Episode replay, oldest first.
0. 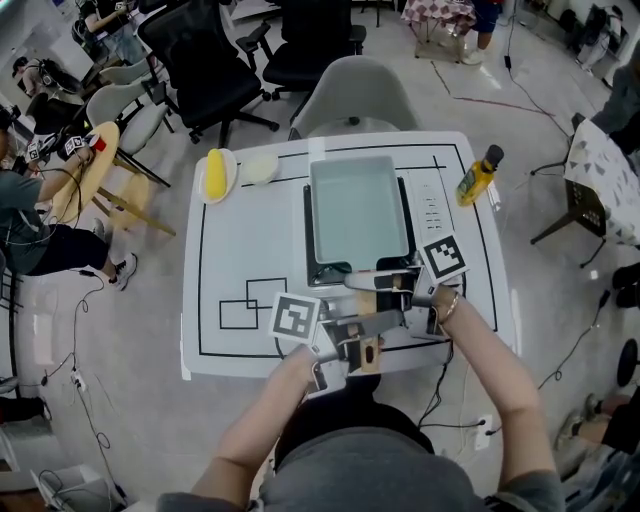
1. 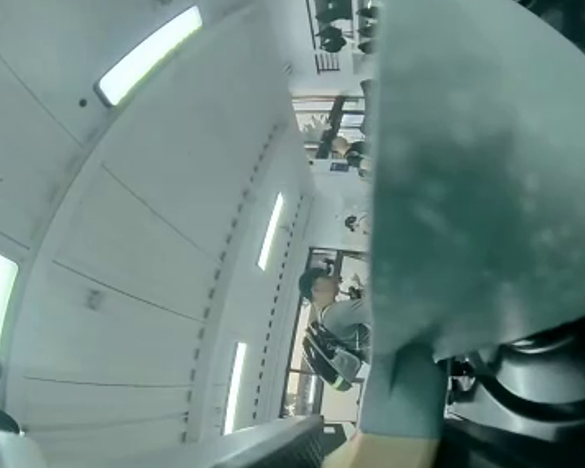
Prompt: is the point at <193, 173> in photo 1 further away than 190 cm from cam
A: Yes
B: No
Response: A

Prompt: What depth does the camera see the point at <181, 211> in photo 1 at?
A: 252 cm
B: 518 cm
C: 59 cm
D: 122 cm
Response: A

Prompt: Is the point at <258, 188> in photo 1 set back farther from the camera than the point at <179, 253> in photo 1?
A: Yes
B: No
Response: A

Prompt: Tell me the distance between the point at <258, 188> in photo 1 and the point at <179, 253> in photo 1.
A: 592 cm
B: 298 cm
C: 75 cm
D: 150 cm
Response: D

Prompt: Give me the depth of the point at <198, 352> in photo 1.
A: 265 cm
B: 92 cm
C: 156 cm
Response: A

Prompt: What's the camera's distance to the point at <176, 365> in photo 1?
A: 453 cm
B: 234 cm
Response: B

